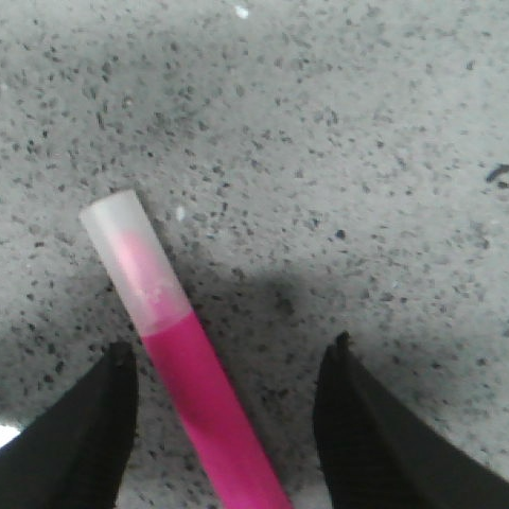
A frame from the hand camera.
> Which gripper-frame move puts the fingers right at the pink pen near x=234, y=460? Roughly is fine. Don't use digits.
right zero centimetres, down three centimetres, forward one centimetre
